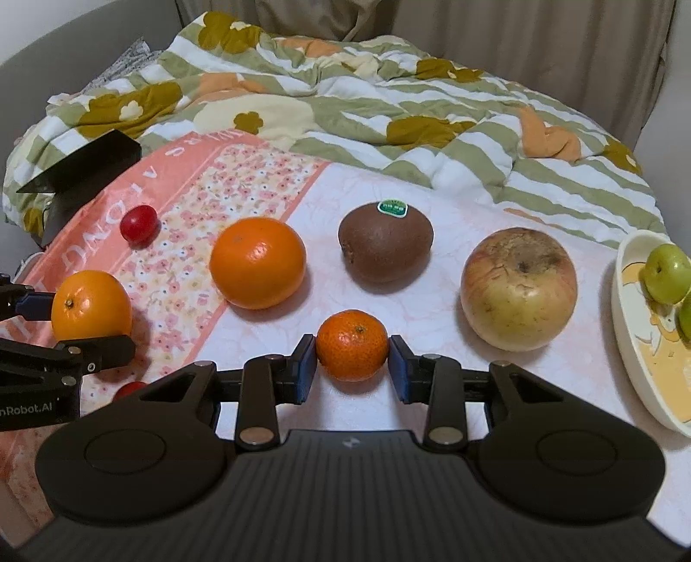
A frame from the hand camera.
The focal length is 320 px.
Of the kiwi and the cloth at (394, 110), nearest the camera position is the kiwi.
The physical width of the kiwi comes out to six centimetres.
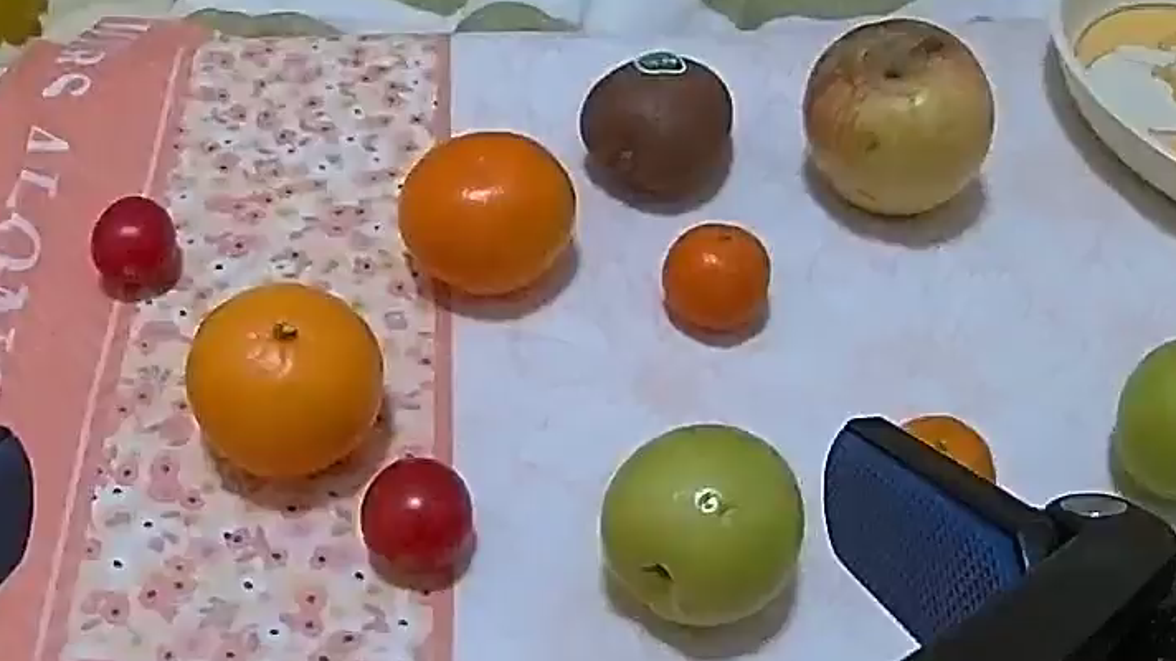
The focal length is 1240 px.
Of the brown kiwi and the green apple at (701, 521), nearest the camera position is the green apple.
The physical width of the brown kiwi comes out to six centimetres.
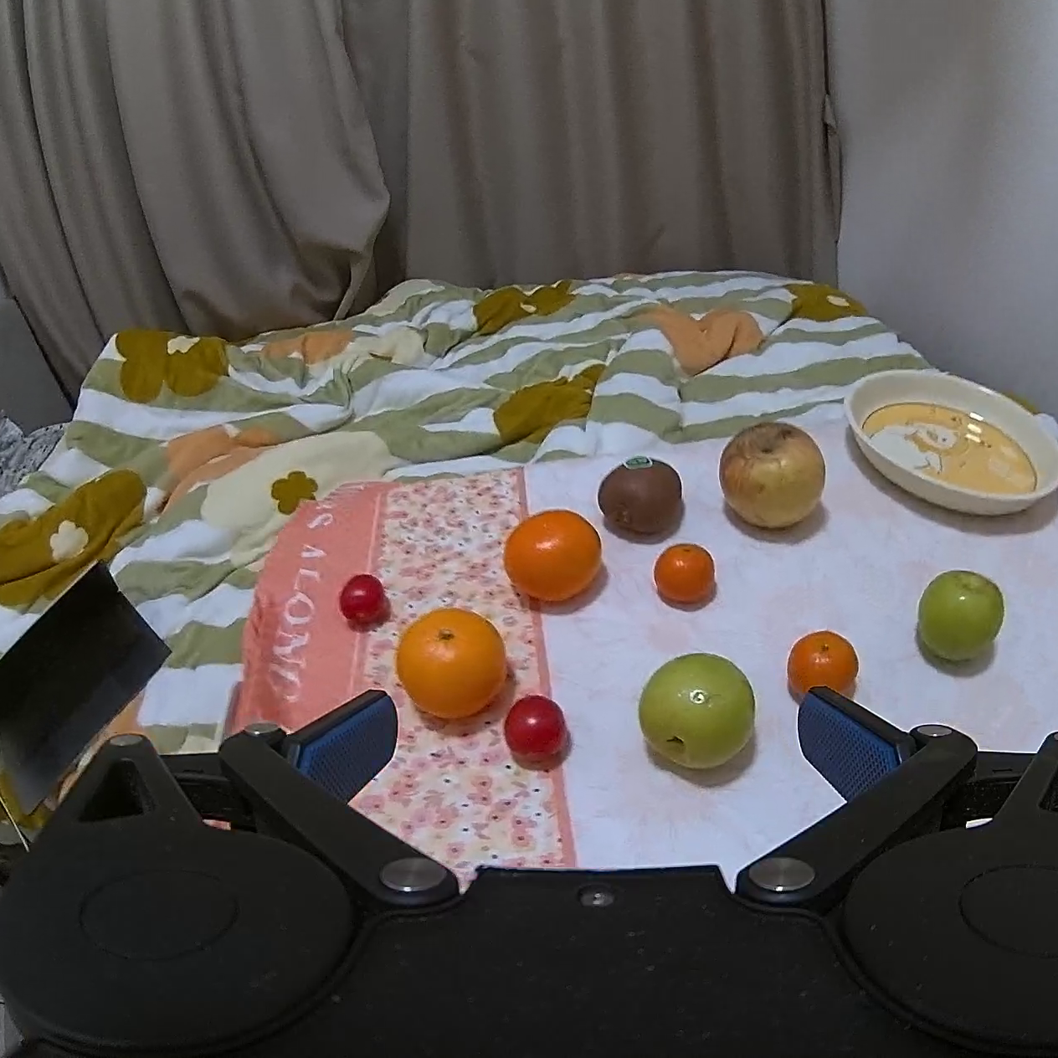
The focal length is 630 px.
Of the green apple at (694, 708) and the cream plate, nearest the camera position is the green apple.
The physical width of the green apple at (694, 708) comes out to five centimetres.
